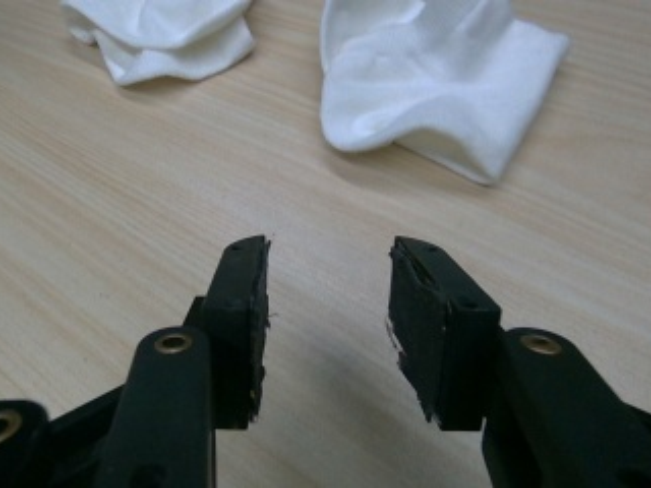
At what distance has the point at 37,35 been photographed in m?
0.220

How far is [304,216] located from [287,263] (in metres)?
0.020

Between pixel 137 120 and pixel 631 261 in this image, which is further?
pixel 137 120

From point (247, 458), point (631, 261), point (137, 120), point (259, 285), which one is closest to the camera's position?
point (259, 285)

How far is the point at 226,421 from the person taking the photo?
0.249ft

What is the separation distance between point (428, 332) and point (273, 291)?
0.230 feet

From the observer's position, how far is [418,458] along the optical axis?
0.115 metres

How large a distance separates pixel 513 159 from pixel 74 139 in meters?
0.176

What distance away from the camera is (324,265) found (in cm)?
14.5

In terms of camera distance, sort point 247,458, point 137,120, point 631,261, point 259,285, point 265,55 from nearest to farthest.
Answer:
point 259,285 < point 247,458 < point 631,261 < point 137,120 < point 265,55

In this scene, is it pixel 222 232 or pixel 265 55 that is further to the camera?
pixel 265 55

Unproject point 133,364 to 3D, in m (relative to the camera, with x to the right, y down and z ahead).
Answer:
(-0.028, 0.018, 0.062)

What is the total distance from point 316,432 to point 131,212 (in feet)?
0.331

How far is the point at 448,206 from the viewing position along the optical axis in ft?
0.518

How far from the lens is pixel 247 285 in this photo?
0.078 metres

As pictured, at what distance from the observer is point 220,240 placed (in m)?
0.151

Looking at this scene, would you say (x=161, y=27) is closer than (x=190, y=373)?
No

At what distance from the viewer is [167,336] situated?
0.068 m

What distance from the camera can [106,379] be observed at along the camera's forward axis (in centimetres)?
12.5

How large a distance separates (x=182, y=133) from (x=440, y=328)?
0.144 meters

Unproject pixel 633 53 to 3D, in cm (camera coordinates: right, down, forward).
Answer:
(13.2, -8.2, 20.0)

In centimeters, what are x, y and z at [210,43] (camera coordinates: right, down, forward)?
(-5.3, -9.2, 19.9)

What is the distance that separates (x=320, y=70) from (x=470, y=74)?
0.064 metres
